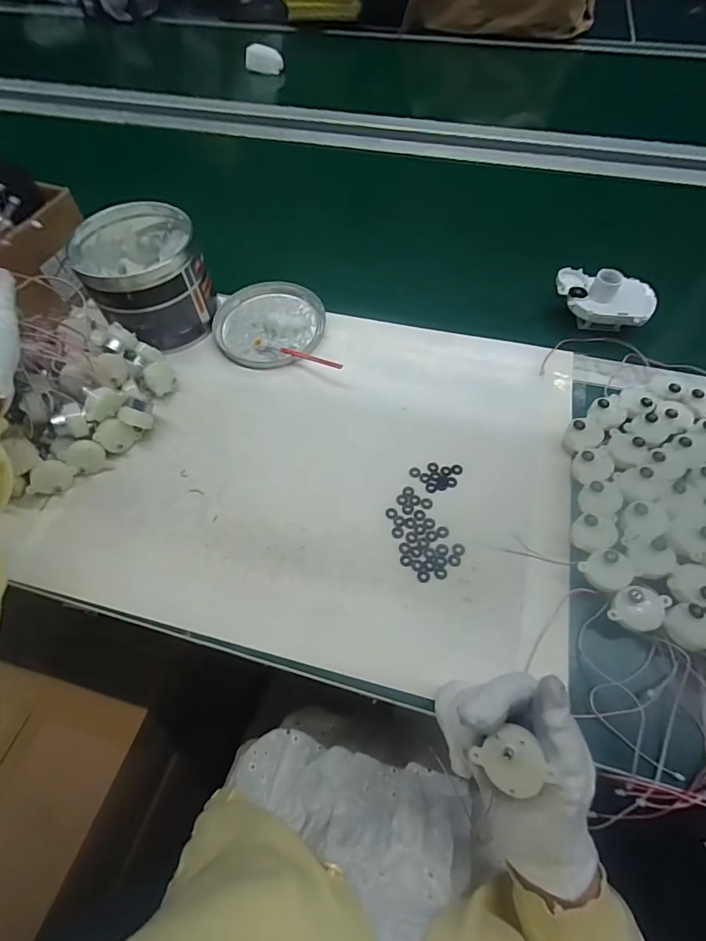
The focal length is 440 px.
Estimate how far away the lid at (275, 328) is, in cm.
52.0
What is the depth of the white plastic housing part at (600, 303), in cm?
49.9
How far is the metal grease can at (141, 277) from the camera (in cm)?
49.3
